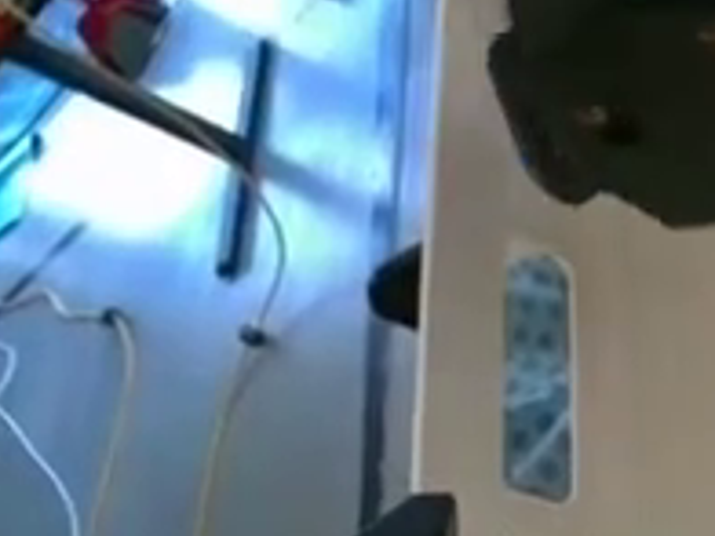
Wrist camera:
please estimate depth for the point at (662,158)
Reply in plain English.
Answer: From the lens, the point at (662,158) is about 19.2 centimeters away.
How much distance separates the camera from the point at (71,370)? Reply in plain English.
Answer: Measured from the camera, the point at (71,370) is 404.5 centimeters away.
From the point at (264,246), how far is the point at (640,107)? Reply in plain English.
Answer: The direct distance between the point at (264,246) and the point at (640,107) works out to 305.5 centimeters.
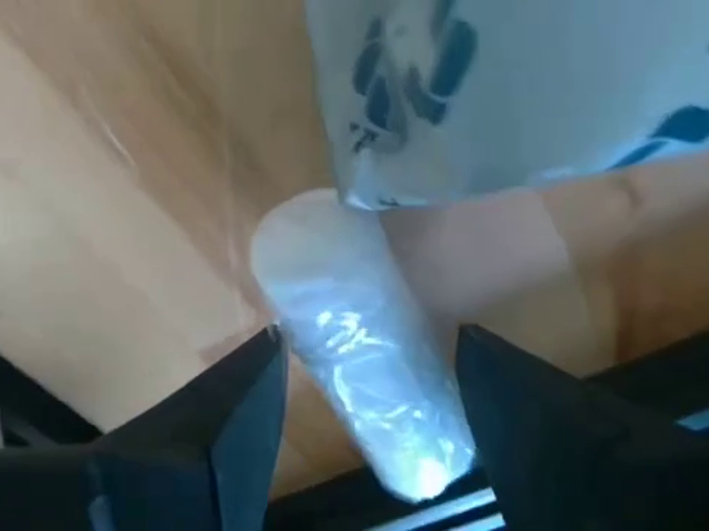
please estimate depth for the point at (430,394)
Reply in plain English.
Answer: From the lens, the point at (430,394) is about 11.4 centimeters away.
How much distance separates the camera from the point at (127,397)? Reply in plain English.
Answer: Measured from the camera, the point at (127,397) is 13.0 centimeters away.
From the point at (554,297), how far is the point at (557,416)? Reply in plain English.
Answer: The direct distance between the point at (554,297) and the point at (557,416) works out to 5.9 centimeters.
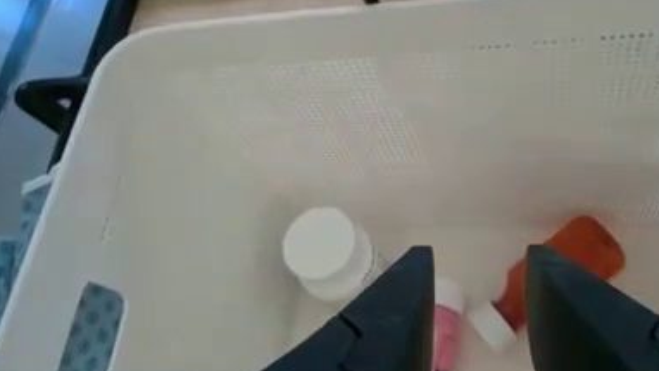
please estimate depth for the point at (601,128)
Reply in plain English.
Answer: From the lens, the point at (601,128) is about 26.5 centimeters away.
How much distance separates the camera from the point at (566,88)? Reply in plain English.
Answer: Measured from the camera, the point at (566,88) is 24.5 centimeters away.
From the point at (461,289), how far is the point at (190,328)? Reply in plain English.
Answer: The direct distance between the point at (461,289) and the point at (190,328) works out to 17.6 centimeters.
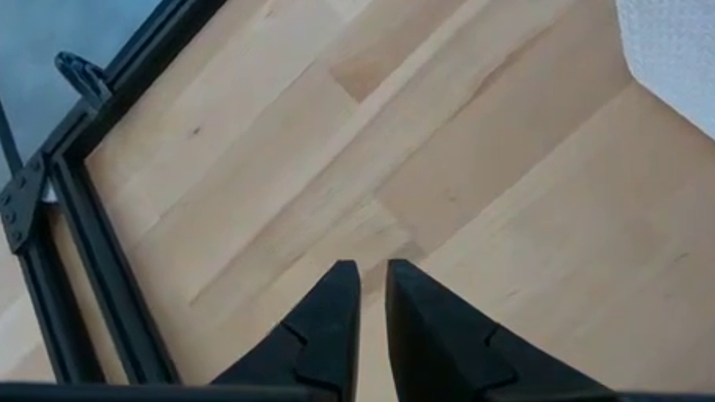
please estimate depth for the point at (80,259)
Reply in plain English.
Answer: From the lens, the point at (80,259) is about 33.7 centimeters away.
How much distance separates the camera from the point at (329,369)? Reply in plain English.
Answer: Measured from the camera, the point at (329,369) is 6.2 centimeters away.
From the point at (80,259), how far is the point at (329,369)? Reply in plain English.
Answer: The direct distance between the point at (80,259) and the point at (329,369) works out to 33.5 centimeters.
